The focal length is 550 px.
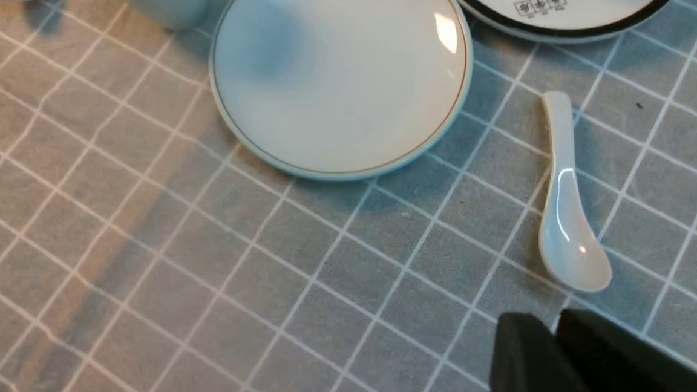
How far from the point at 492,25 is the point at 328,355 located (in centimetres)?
25.5

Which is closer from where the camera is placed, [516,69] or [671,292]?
[671,292]

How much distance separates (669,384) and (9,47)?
480 millimetres

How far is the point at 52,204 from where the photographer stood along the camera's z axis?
0.384 metres

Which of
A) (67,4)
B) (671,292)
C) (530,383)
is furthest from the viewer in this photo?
(67,4)

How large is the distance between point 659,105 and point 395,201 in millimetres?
197

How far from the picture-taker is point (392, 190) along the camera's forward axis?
1.236 ft

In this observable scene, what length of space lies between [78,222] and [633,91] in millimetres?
398

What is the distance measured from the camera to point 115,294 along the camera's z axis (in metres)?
0.363

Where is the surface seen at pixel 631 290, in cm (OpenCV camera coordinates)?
(18.0, 6.0, 35.1)

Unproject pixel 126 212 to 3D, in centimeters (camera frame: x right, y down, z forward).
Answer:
(-15.4, 1.1, 38.0)

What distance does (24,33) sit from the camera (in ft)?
1.401

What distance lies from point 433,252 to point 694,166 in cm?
18.7

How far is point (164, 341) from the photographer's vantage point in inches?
13.87

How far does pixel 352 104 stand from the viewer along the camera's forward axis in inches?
15.38

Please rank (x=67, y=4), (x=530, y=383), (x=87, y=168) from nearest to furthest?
(x=530, y=383), (x=87, y=168), (x=67, y=4)

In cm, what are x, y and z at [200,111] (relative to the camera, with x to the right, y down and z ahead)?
(-10.7, -6.1, 40.0)

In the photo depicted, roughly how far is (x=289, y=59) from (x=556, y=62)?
193mm

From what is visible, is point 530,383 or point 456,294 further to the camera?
point 456,294

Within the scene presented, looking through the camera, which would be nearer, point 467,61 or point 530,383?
point 530,383

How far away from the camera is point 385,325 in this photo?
0.350 m

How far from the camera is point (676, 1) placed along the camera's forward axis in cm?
41.2

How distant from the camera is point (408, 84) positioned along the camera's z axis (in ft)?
1.284
